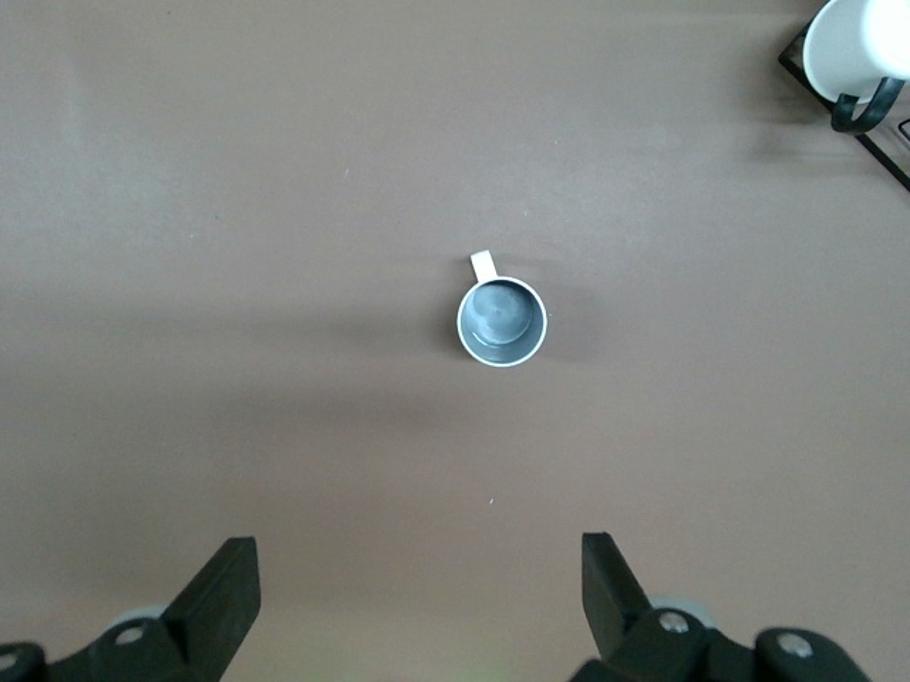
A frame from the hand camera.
lateral gap from the gripper to the cup at pixel column 501, row 313: 6.0 centimeters right.
the cup at pixel column 501, row 313 depth: 59.0 centimeters.
in-hand camera vertical offset from the gripper's centerline to the cup at pixel column 501, row 313: 4.2 centimeters up.
